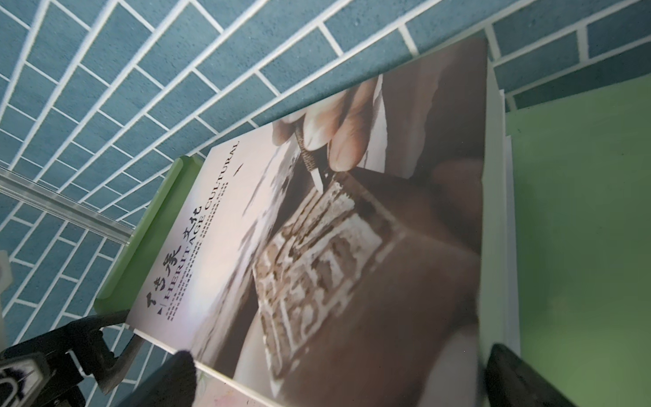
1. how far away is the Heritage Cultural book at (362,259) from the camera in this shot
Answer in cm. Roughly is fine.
12 centimeters
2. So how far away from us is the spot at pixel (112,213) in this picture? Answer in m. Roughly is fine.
0.71 meters
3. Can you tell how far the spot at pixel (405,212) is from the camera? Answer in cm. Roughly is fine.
12 centimeters
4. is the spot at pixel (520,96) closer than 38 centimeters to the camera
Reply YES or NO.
YES
